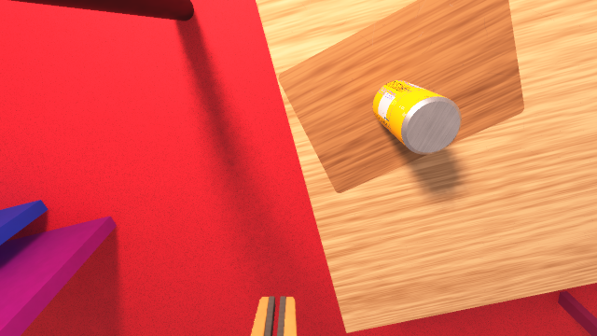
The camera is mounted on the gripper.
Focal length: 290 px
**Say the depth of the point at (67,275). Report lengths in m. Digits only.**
1.215

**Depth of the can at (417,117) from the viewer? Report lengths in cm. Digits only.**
30.3

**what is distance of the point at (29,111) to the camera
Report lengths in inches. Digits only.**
50.6

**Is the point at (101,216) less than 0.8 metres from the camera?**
No

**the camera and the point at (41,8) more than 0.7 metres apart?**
Yes

